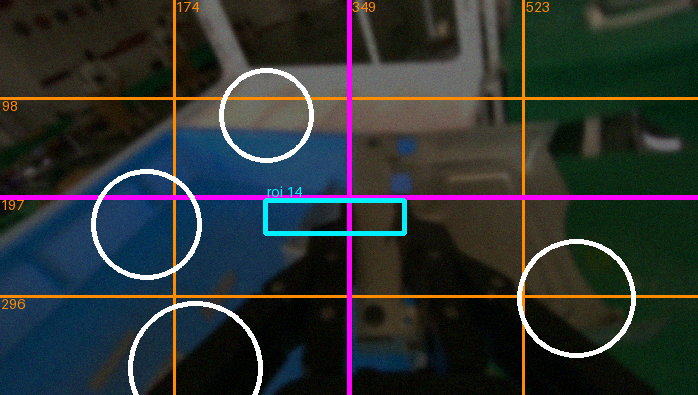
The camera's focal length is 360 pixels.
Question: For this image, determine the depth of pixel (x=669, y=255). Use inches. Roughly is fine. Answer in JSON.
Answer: {"estimate_in": 20}

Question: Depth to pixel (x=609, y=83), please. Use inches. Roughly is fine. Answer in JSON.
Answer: {"estimate_in": 46}

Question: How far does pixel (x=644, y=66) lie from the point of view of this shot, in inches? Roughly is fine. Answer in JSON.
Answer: {"estimate_in": 44}

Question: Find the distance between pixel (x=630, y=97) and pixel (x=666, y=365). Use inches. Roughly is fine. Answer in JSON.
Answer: {"estimate_in": 43}

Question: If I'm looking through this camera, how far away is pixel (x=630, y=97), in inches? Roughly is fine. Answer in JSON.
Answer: {"estimate_in": 46}

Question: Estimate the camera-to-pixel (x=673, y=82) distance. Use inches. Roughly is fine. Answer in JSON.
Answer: {"estimate_in": 44}

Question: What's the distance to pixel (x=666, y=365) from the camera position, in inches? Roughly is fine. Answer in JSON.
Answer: {"estimate_in": 16}

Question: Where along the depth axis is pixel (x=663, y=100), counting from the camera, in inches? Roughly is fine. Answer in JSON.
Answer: {"estimate_in": 45}

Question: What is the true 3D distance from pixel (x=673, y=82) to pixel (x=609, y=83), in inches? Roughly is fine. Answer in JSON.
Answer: {"estimate_in": 7}

